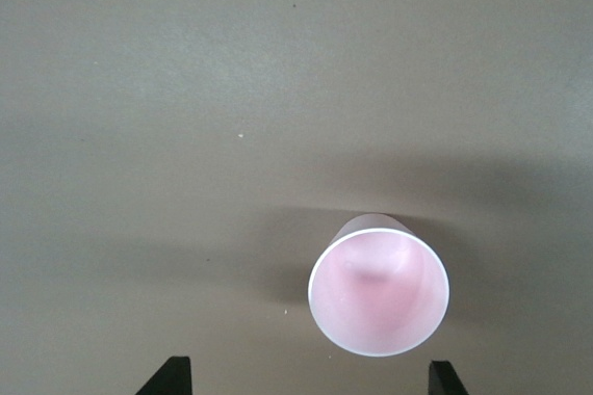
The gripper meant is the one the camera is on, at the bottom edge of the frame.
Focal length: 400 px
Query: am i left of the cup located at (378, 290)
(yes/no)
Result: Yes.
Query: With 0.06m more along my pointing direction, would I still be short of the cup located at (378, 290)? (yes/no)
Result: Yes.
